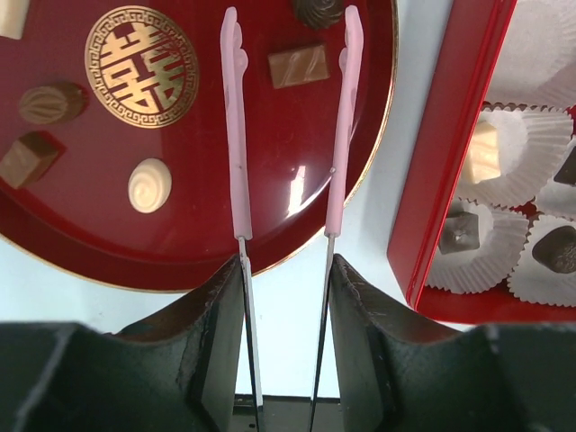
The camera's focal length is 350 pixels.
Operator: If you pan a magnifier downward starting at the photo's top edge, which of the dark square at (461, 236) or the brown rectangular chocolate at (299, 67) does it pass over first?
Robot: The brown rectangular chocolate
Operator: If a spotlight sweeping sideways lit the dark square at (461, 236) first and then the brown rectangular chocolate at (299, 67), which way was it moving, right or left?
Robot: Left
Operator: Would cropping away the left half of this picture keep the dark square at (461, 236) in view?
Robot: Yes
Operator: Going by the picture, should the red plate at (75, 220) be shifted right or left to make it less off-centre?
Robot: Right
